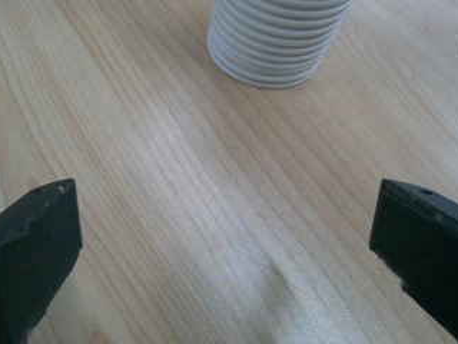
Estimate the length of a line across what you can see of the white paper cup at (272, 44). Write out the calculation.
Real size ~ 6.8 cm
Endpoints: (208, 44), (328, 44)
Apparent size = 328 - 208 = 120 px
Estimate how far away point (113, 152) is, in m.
0.156
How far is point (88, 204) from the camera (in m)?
0.143
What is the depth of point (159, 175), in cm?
15.2
